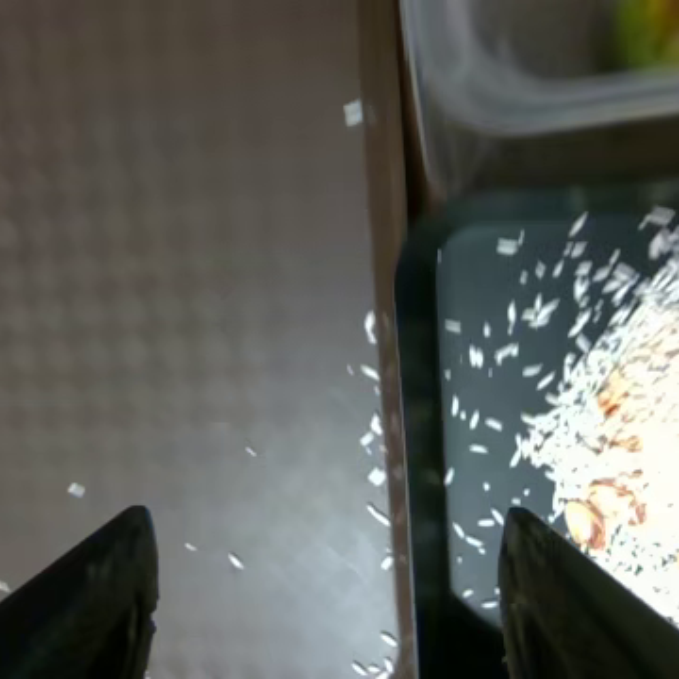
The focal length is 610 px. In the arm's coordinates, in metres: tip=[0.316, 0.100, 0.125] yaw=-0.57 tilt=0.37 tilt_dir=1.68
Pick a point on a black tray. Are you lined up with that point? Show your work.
Black tray: at (459, 281)
Spot straight below the gripper: (407, 383)
Gap right in the picture ≈ 0.017 m
Gap up in the picture ≈ 0.037 m
Picture right, in the arm's axes = (cos(yaw), sin(yaw)) = (cos(-0.57), sin(-0.57)) = (0.842, -0.540)
Picture up, in the arm's axes = (-sin(yaw), cos(yaw)) = (0.540, 0.842)
Move = gap right * picture right + gap up * picture up = 0.017 * (0.842, -0.540) + 0.037 * (0.540, 0.842) = (0.034, 0.022) m
New position = tip + move = (0.316, 0.100) + (0.034, 0.022) = (0.350, 0.122) m
Distance to move = sqrt(0.034^2 + 0.022^2) = 0.040 m
Lined up (within 0.02 m)? 0.040 >= 0.02, so no
